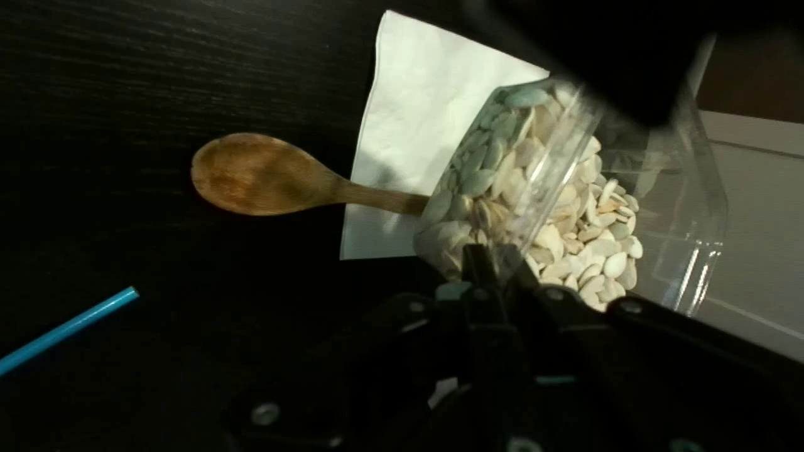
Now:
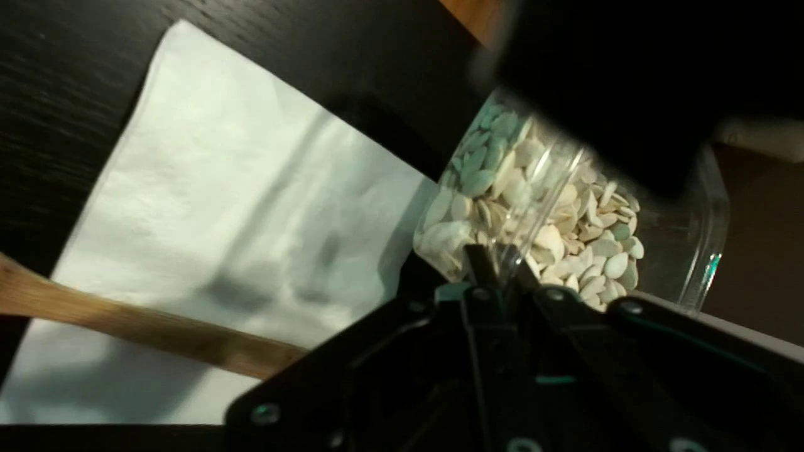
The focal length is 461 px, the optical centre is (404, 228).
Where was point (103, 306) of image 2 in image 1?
[376, 192]
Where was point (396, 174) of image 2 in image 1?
[518, 71]
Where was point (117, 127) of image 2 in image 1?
[365, 87]
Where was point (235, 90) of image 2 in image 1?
[419, 44]
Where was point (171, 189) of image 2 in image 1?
[395, 118]
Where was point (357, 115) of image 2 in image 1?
[489, 36]
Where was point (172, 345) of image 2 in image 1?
[408, 210]
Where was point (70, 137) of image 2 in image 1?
[348, 100]
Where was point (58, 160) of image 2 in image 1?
[345, 115]
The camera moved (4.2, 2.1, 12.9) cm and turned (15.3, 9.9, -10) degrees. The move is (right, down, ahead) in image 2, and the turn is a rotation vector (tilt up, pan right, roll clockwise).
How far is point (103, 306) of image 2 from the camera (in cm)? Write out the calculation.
In image 1: (376, 192)
Lens distortion: small
With the camera's turn undone = (376, 192) rotated by (-15.3, -9.9, 10) degrees = (289, 305)
Disparity in x = 289 - 103 = 186 px
Pixels from centre = 289 - 404 = -115 px
Depth = (focal length * move right - pixels from centre * move ahead) / disparity = (461 * 4.2 - (-115) * 12.9) / 186 = (1936.2 - (-1483.5)) / 186 = 3419.7 / 186 = 18.4 cm
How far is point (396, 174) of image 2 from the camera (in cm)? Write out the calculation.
In image 1: (518, 71)
Lens distortion: small
With the camera's turn undone = (518, 71) rotated by (-15.3, -9.9, 10) degrees = (446, 216)
Disparity in x = 446 - 396 = 50 px
Pixels from centre = 446 - 404 = 42 px
Depth = (focal length * move right - pixels from centre * move ahead) / disparity = (461 * 4.2 - 42 * 12.9) / 50 = (1936.2 - 541.8) / 50 = 1394.4 / 50 = 27.9 cm
